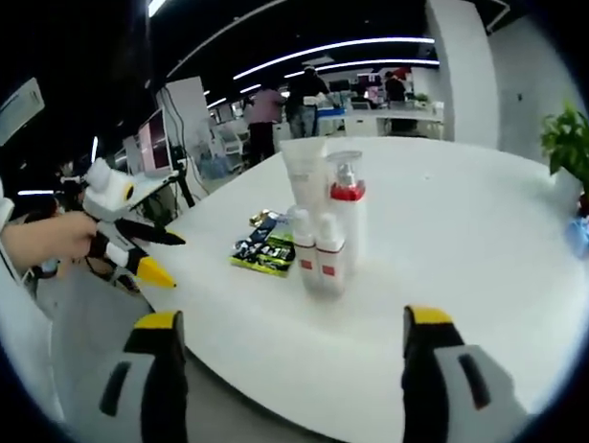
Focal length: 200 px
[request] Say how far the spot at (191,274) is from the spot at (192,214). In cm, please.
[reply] ~30.8 cm.
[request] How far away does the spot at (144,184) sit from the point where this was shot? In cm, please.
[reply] ~63.3 cm.
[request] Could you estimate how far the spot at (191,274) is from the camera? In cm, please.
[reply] ~34.2 cm.
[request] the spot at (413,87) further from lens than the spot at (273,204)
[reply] Yes.
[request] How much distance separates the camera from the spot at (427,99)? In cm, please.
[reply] ~334.5 cm.
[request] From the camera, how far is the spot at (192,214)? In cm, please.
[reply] ~59.1 cm.
